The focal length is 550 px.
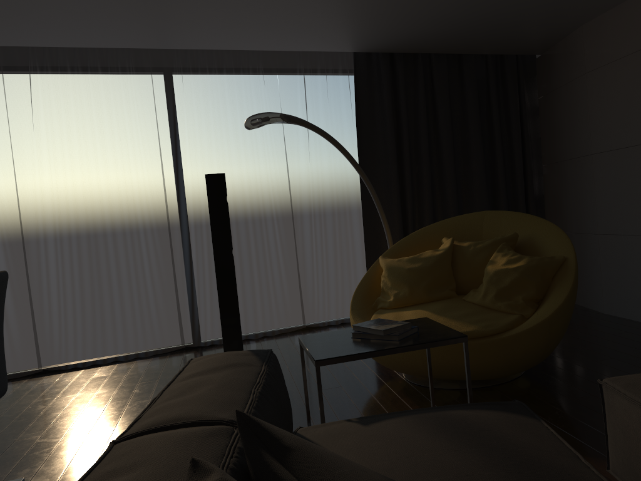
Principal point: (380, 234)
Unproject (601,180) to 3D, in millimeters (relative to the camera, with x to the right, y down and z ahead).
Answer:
(1875, -462, 4688)

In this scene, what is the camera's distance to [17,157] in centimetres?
439

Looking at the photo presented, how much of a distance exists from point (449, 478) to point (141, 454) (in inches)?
26.8

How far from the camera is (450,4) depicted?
394 centimetres

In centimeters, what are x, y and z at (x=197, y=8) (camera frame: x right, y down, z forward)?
(-120, -148, 360)

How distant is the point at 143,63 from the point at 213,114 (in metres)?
0.70

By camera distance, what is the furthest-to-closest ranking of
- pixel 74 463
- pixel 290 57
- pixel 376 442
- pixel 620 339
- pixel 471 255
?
pixel 290 57
pixel 620 339
pixel 471 255
pixel 74 463
pixel 376 442

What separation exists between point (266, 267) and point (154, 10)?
237cm

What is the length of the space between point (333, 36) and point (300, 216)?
1697 millimetres

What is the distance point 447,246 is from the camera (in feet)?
12.3

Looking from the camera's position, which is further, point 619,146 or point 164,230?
point 164,230

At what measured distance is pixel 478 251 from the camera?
11.9ft

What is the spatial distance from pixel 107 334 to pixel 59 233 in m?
0.91

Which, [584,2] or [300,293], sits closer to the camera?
[584,2]

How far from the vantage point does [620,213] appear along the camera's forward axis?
4499 mm

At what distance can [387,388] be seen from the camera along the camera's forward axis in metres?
3.34

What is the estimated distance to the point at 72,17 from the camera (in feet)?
11.7

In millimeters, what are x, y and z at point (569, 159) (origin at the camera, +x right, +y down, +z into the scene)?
(1778, -713, 5197)

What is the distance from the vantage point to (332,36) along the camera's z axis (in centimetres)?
442

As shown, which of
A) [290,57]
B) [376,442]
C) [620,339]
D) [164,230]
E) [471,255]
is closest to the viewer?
[376,442]

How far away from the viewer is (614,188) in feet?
14.9

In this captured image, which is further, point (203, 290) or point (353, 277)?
point (353, 277)

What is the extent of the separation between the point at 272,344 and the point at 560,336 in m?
2.65
